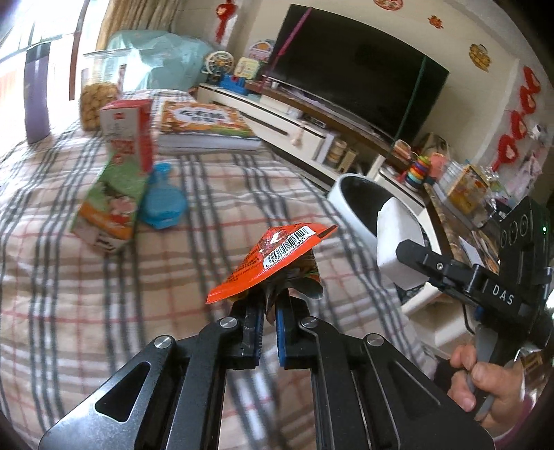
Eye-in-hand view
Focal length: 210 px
In the comparison between the spot at (226, 254) and the crumpled orange snack wrapper at (273, 258), the closer to the camera is the crumpled orange snack wrapper at (273, 258).
Seen from the camera, the spot at (307, 128) lies further off than the spot at (433, 234) by about 57.3 centimeters.
In this image, the spot at (302, 119) is behind the plaid-covered worktop at (138, 294) by roughly 120.0 centimeters.
Of the two, the green carton at (110, 204) and the spot at (160, 190), the farther is the spot at (160, 190).
The crumpled orange snack wrapper at (273, 258) lies at a distance from the spot at (226, 254) of about 10.0 centimeters.
Out of the spot at (189, 195) and the spot at (337, 97), closest to the camera is the spot at (189, 195).
